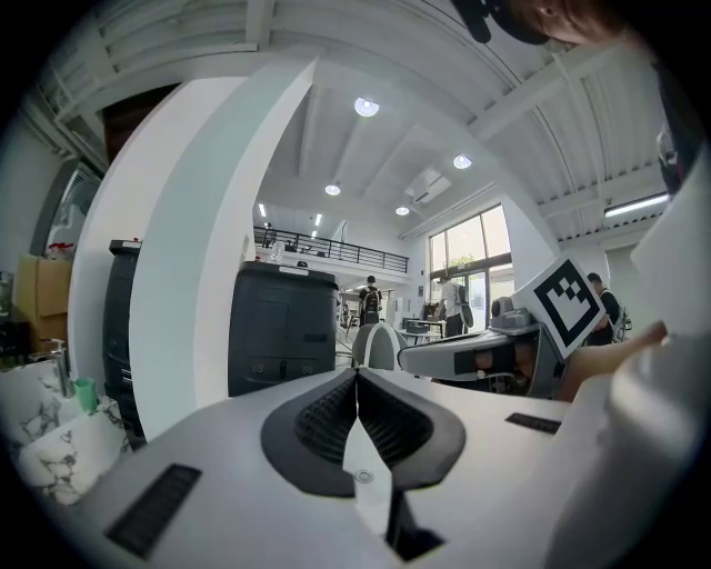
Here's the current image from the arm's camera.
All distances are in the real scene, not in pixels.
The distance separating pixel (462, 360) and pixel (378, 141) is roughly 17.7 ft.
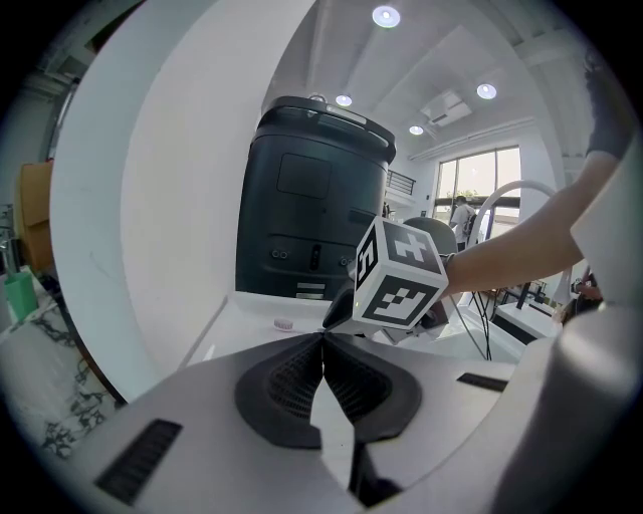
The distance separating pixel (407, 230) and pixel (206, 205) is roughly 0.7 ft.
